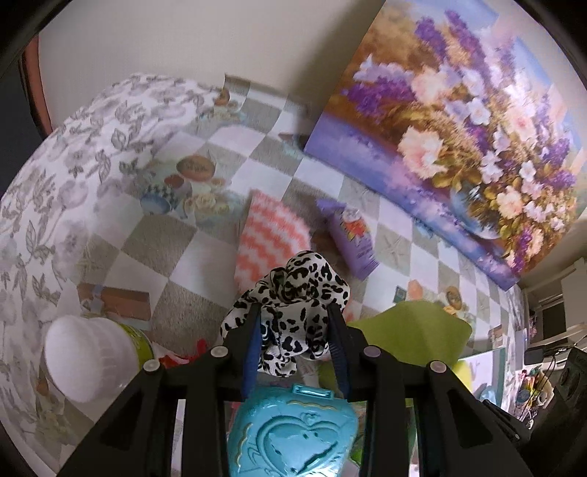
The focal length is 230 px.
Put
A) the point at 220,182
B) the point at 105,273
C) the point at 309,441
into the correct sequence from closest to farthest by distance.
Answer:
1. the point at 309,441
2. the point at 105,273
3. the point at 220,182

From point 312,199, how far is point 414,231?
17.7 cm

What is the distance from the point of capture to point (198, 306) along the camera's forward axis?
19.2 centimetres

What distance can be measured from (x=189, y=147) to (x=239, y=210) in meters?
0.124

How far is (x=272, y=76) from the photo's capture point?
0.309 meters

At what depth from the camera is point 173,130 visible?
0.262 m

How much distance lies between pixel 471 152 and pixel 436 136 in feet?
0.217

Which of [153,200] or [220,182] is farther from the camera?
[220,182]

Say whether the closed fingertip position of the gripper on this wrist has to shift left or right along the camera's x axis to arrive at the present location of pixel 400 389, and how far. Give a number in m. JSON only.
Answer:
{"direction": "right", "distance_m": 0.034}

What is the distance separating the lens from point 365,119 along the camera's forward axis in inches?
9.91

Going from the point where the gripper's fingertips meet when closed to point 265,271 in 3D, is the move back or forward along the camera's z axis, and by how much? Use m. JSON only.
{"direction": "forward", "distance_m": 0.051}

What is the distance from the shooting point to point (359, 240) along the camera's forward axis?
23.7 cm

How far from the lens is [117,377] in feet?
0.274

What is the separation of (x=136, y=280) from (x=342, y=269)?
222 millimetres

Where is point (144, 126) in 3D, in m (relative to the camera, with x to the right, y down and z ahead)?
(-0.228, -0.194, 0.251)

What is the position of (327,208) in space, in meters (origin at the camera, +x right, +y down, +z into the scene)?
(0.039, -0.048, 0.242)

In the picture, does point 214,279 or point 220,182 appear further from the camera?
point 220,182

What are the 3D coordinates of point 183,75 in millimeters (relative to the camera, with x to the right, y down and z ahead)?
(-225, -366, 316)

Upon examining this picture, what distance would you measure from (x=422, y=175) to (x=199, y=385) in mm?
351

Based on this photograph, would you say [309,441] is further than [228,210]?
No

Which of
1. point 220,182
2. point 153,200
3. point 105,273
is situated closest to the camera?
point 105,273

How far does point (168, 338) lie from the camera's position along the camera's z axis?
0.564 ft

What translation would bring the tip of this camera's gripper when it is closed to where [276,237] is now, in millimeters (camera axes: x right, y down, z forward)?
(-15, -48, 71)

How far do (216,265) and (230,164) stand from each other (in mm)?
136

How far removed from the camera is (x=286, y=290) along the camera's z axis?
121mm

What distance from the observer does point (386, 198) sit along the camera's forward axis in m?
0.327

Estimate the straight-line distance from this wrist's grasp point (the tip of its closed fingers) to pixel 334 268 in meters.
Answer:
0.130
